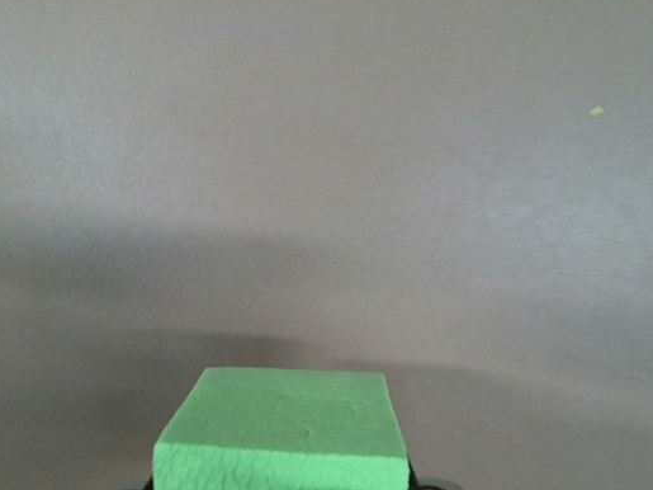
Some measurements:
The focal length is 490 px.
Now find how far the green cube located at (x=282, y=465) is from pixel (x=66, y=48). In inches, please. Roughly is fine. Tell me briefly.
Roughly 9 inches in a straight line.
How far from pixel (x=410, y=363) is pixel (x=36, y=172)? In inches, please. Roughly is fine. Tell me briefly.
That's roughly 8 inches.
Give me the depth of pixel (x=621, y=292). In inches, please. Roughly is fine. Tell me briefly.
That's 9 inches.
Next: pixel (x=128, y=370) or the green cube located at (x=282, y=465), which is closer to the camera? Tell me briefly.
The green cube located at (x=282, y=465) is in front.
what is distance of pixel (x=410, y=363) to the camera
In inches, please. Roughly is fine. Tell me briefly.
It's roughly 9 inches from the lens.
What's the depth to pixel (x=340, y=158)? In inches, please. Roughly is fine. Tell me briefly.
It's about 9 inches away.
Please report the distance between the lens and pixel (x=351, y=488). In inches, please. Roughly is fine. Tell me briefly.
Maybe 4 inches.
